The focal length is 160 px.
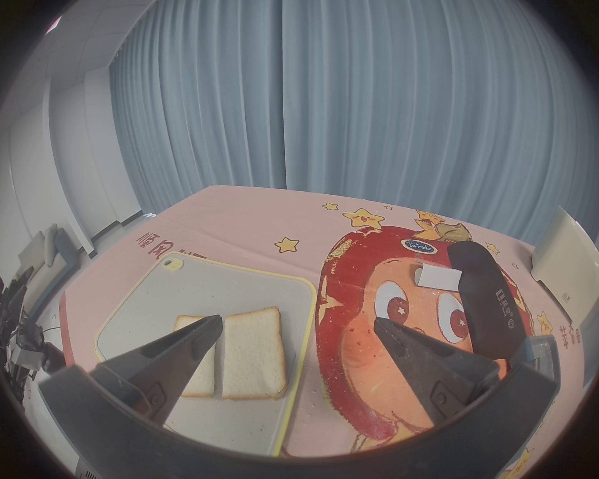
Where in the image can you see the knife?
[489, 299]

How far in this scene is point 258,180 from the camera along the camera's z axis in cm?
103.3

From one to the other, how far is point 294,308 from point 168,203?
2.283m

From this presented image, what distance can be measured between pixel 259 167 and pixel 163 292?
971 mm

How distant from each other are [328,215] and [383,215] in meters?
0.122

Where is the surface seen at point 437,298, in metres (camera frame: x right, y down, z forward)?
(0.169, 0.072, 0.156)

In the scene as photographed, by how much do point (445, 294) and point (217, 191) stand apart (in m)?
0.605

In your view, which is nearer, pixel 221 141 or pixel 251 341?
pixel 251 341

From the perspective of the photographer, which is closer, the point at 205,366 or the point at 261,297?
the point at 205,366

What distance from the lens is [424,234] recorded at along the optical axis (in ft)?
0.864

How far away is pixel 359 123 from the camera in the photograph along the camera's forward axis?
0.662 m

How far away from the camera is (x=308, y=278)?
0.196 metres

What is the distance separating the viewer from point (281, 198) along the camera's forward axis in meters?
0.400

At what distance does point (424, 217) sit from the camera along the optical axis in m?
0.313

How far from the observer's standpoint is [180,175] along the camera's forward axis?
4.244 feet

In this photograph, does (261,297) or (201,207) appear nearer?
(261,297)

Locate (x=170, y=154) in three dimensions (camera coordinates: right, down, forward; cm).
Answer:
(-122.7, -81.5, 117.6)

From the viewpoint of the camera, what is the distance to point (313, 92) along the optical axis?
0.631m
